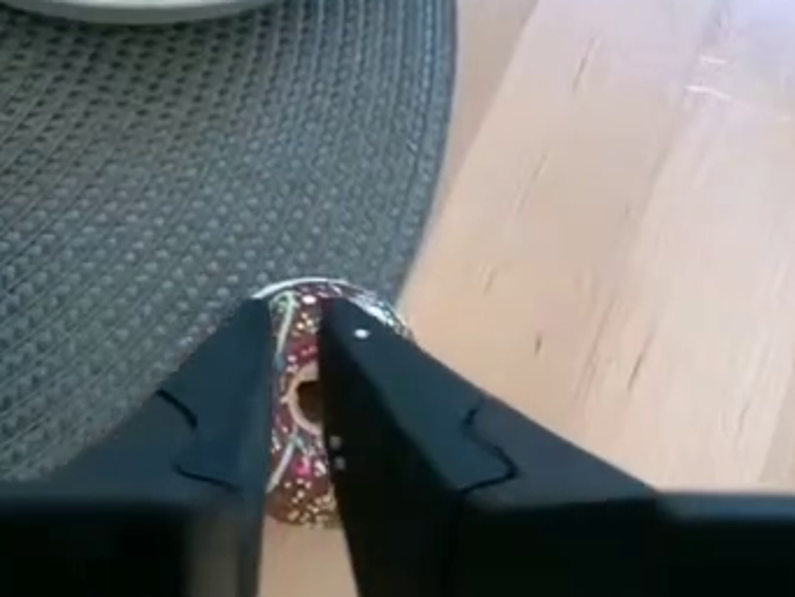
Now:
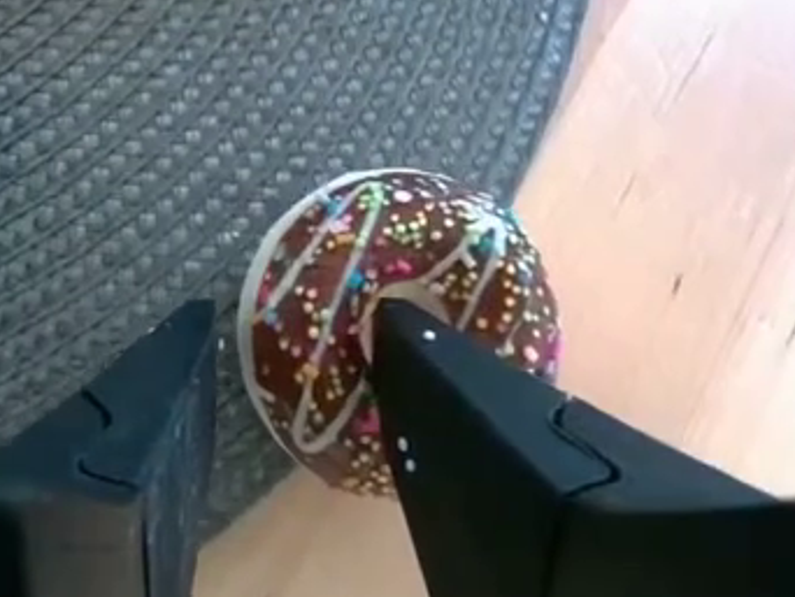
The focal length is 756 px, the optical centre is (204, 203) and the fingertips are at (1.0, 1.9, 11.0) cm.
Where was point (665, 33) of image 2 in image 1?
[512, 150]
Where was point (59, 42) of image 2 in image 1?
[46, 206]
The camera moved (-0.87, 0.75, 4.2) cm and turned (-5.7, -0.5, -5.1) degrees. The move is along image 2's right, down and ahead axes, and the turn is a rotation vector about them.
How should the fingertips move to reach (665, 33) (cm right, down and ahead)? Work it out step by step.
In image 1: (512, 150)
Lens distortion: small
Without the rotation = (512, 150) rotated by (5.7, 0.5, 5.1) degrees = (530, 102)
Shift in x = 530 - 665 = -135 px
Pixels from centre = 530 - 204 = 326 px
Depth = (focal length * move right - pixels from centre * move ahead) / shift = (756 * (-0.87) - 326 * 4.2) / (-135) = (-657.72 - 1369.2) / (-135) = -2026.92 / (-135) = 15.0 cm
Right of the camera: about 9.3 cm
Down from the camera: about -3.4 cm
From the fingertips = (right, down, depth) - fingertips = (9.3, -3.4, 15.0) - (1.0, 1.9, 11.0) = (8.3, -5.3, 4.0) cm
Between the fingers? no
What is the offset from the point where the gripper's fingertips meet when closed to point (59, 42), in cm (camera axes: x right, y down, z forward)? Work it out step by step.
In image 1: (46, 206)
Lens distortion: small
Without the rotation = (46, 206) rotated by (5.7, 0.5, 5.1) degrees = (56, 117)
Shift in y = 117 - 42 = 75 px
Pixels from centre = 117 - 203 = -86 px
Depth = (focal length * move down - pixels from centre * move ahead) / shift = (756 * 0.75 - (-86) * 4.2) / 75 = (567 - (-361.2)) / 75 = 928.2 / 75 = 12.4 cm
Right of the camera = (x - centre x) * depth / focal length = (59 - 204) * 12.4 / 756 = -2.4 cm
Down from the camera = (y - centre y) * depth / focal length = (42 - 203) * 12.4 / 756 = -2.6 cm
From the fingertips = (right, down, depth) - fingertips = (-2.4, -2.6, 12.4) - (1.0, 1.9, 11.0) = (-3.4, -4.5, 1.4) cm
Between the fingers? no
